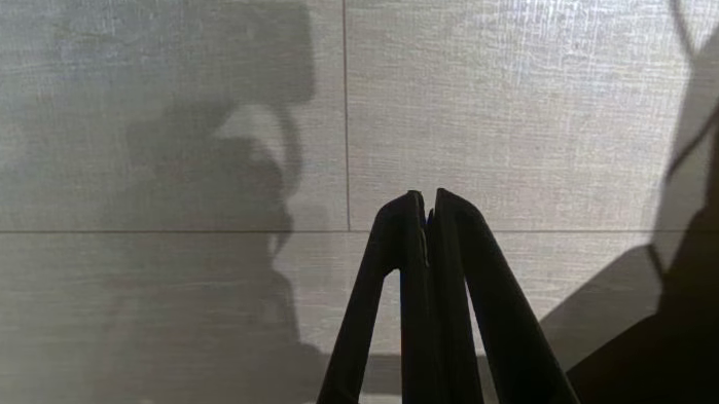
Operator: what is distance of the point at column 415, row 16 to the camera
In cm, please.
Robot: It's 40.7 cm away.
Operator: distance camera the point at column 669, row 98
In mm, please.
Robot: Roughly 418 mm from the viewpoint.
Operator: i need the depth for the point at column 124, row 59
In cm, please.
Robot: The depth is 42.2 cm.
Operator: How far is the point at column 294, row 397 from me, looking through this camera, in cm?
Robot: Somewhere near 50.8 cm.
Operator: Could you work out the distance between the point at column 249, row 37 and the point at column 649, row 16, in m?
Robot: Roughly 0.240 m.
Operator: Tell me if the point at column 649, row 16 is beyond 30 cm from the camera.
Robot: yes
